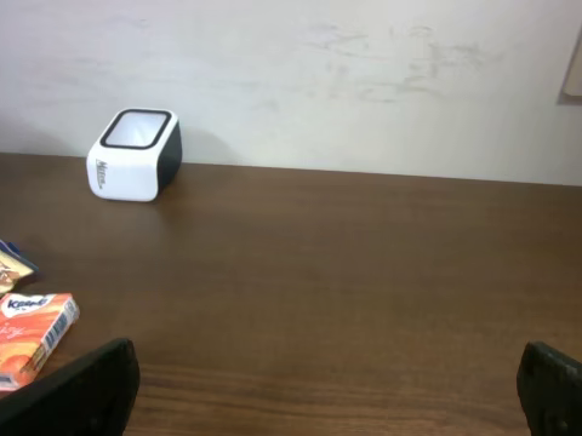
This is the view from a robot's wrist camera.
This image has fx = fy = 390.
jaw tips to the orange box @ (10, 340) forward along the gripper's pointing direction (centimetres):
13
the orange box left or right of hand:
left
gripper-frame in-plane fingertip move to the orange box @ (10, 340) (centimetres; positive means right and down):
(-22, 12)
